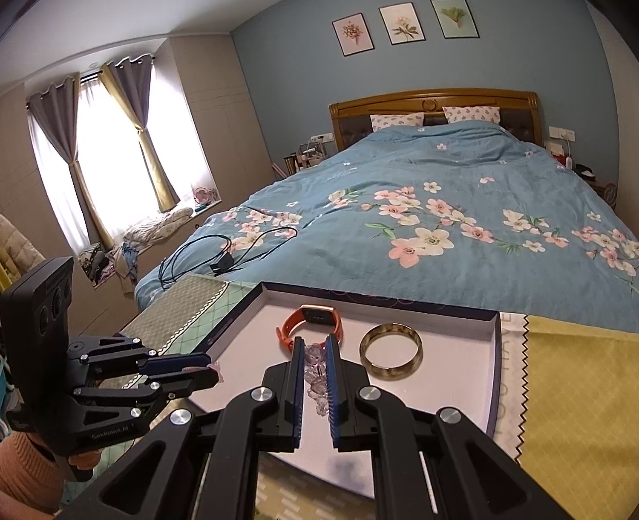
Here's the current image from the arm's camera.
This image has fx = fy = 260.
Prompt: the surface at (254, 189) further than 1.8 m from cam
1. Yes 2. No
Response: 1. Yes

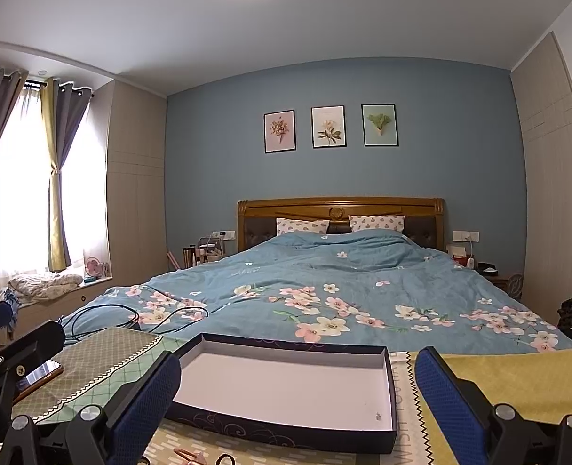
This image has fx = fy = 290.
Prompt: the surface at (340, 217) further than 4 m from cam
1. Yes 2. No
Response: 2. No

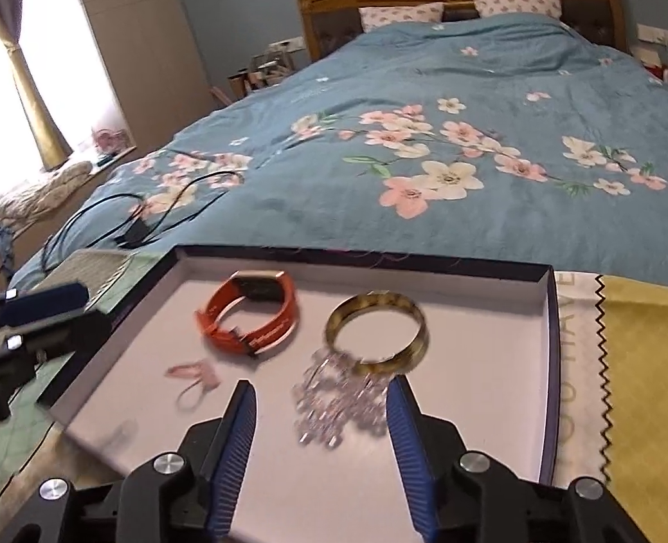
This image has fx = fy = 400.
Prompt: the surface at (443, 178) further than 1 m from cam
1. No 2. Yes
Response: 1. No

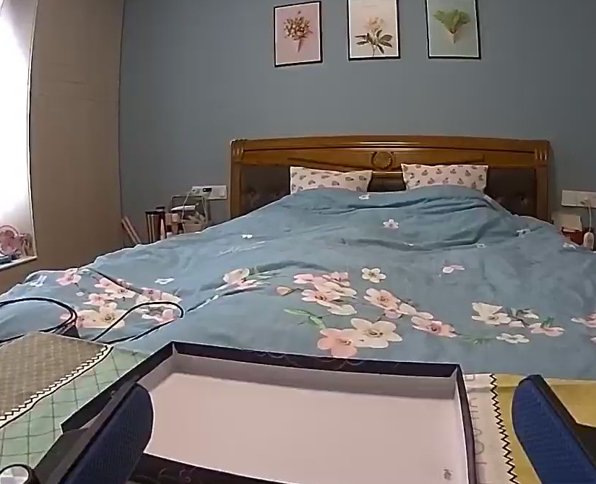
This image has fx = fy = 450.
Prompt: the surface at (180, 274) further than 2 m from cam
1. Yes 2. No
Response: 2. No

